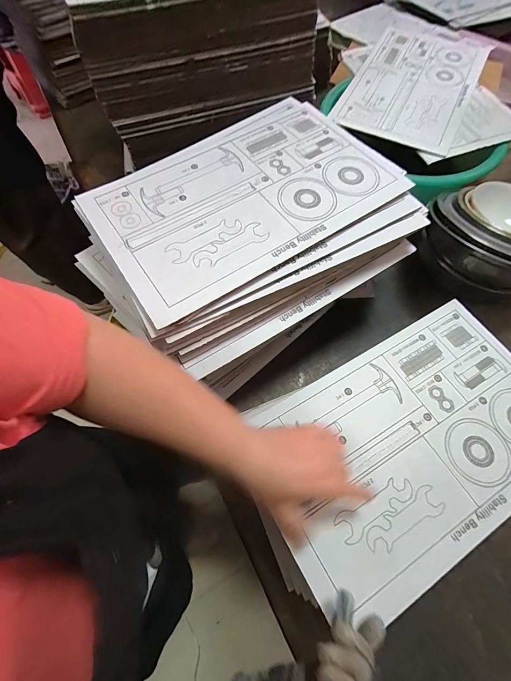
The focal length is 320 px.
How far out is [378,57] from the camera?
69.1 centimetres

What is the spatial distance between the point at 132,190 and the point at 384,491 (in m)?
0.470

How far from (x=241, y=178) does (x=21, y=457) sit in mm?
384

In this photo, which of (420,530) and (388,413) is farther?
(388,413)

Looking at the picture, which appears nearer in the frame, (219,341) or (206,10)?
(219,341)

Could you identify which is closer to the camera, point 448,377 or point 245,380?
point 448,377

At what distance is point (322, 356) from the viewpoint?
53.6cm

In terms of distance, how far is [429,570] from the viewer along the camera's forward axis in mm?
317

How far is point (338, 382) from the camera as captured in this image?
402 mm

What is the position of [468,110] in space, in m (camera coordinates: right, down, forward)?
(0.414, -0.448, 0.617)

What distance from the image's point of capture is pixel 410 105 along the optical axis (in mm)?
623

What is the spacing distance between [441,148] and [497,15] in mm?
808

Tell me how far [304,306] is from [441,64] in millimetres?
708

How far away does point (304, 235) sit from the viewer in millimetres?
373

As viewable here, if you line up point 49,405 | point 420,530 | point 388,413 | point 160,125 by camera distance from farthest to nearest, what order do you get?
point 160,125
point 388,413
point 420,530
point 49,405

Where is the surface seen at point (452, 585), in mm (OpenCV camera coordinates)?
(251, 312, 404)

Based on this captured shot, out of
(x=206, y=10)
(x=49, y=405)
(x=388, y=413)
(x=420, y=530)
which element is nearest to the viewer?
(x=49, y=405)

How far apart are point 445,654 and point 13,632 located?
1.542 ft

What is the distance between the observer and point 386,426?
1.245 ft

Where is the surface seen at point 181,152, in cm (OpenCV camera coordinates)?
(-10.3, -26.0, 43.8)

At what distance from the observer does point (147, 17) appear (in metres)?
0.454

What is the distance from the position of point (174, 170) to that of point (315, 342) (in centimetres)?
32.7

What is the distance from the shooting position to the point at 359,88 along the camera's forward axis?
2.123 feet
